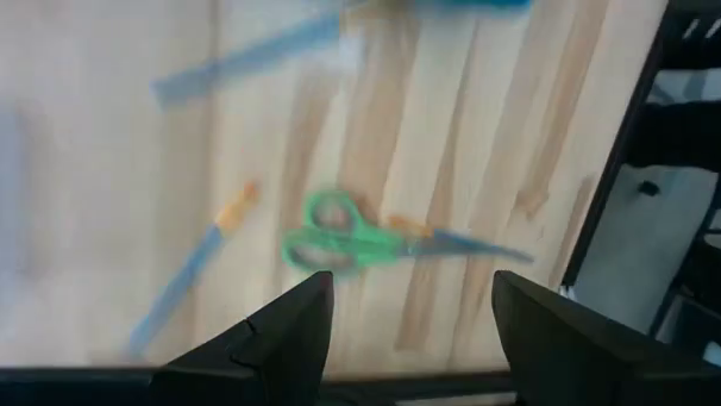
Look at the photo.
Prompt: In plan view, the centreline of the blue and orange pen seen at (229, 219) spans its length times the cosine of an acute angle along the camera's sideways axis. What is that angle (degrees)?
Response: 51 degrees

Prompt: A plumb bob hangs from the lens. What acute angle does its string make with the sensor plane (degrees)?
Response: 66 degrees

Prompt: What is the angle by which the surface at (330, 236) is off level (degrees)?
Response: 7 degrees

